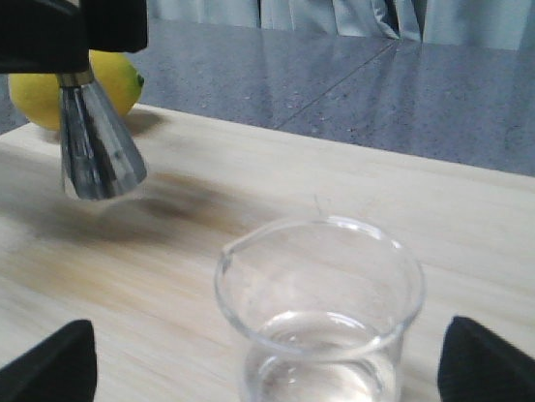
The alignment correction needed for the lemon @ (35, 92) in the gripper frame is 15 cm left and 4 cm up.
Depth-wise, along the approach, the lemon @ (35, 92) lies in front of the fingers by 22 cm.
